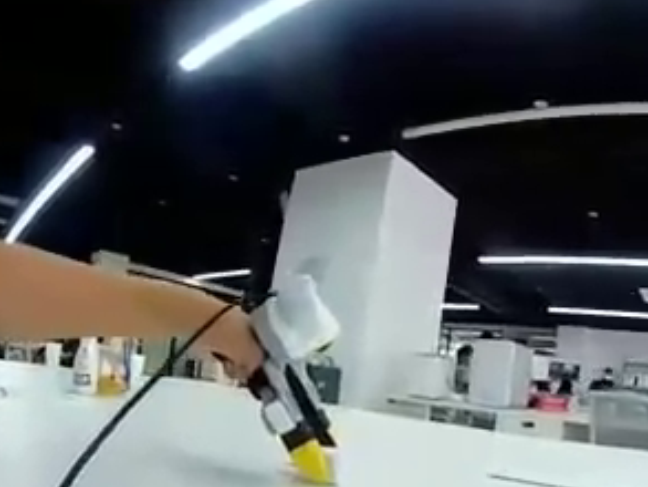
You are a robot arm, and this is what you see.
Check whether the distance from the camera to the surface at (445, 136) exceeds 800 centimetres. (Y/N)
N.
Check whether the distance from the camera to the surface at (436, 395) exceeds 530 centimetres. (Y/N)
N.
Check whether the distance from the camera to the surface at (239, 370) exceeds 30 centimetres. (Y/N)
Y.
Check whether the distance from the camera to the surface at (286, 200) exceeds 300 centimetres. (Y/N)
Y.
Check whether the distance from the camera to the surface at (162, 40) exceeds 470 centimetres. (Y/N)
N.
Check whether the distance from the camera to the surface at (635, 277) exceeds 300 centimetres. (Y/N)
Y.
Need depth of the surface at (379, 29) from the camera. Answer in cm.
263
